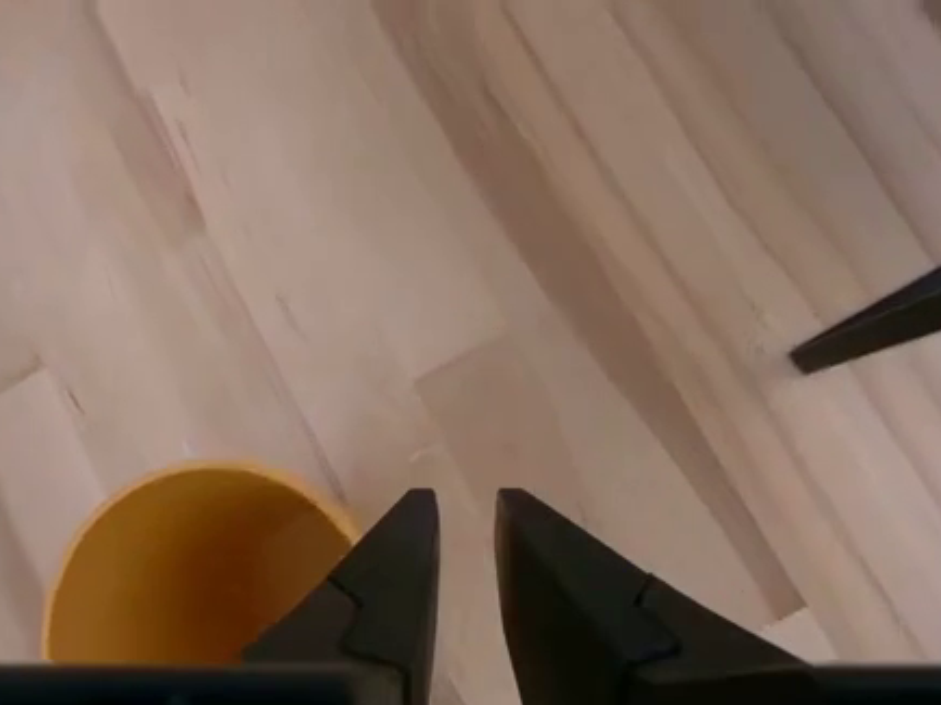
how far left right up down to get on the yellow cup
left by 8.1 centimetres / down by 8.0 centimetres

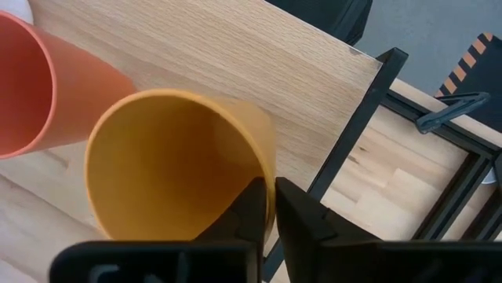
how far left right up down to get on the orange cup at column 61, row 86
left by 11.6 centimetres / up by 3.5 centimetres

